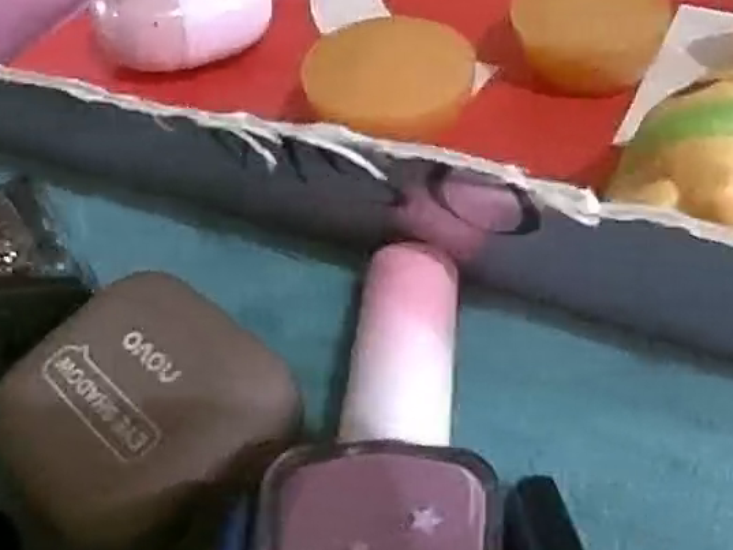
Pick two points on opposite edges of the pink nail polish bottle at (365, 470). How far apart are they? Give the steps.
Physical size ≈ 3.1 cm
Edge pixels: (280, 460), (497, 487)
Size in the image = √((497 − 280)² + (487 − 460)²) = 219 px
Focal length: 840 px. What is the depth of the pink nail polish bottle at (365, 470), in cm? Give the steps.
Distance = focal length × physical size / size in the image = 840 × 3.1 / 219 = 11.9 cm
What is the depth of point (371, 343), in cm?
13.6
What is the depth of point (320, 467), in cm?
11.7
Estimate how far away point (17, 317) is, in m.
0.143
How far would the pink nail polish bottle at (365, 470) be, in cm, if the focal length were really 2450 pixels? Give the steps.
Distance = focal length × physical size / size in the image = 2450 × 3.1 / 219 = 34.7 cm
